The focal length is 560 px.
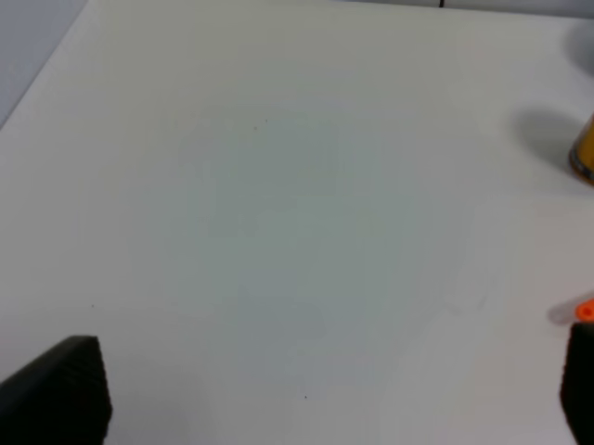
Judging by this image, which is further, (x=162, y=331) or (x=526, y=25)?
(x=526, y=25)

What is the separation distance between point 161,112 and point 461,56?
0.985 ft

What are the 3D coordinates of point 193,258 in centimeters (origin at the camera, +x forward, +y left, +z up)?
(40.5, 7.3, -2.9)

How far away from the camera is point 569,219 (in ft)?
1.397

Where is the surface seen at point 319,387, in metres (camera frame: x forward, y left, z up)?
(0.341, -0.014, -0.102)

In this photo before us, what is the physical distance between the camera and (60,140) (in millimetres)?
488

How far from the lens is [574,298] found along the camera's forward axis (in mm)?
381

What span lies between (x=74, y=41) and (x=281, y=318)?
395mm

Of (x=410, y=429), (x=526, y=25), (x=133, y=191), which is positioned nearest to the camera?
(x=410, y=429)

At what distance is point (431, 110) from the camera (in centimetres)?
51.1

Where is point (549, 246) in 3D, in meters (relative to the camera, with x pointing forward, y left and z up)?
(0.410, -0.183, -0.020)

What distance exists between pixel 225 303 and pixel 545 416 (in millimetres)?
206

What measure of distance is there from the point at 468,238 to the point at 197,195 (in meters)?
0.209

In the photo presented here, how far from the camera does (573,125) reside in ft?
1.627

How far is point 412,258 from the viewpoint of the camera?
40.4 cm

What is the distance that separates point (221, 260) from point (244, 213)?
1.85 inches

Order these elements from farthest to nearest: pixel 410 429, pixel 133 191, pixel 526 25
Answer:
pixel 526 25 > pixel 133 191 > pixel 410 429

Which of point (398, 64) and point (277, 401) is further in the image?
point (398, 64)

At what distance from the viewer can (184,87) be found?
535 millimetres

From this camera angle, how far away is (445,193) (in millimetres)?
444

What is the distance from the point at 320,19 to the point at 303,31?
0.032m

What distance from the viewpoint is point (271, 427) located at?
1.068ft

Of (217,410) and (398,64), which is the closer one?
(217,410)
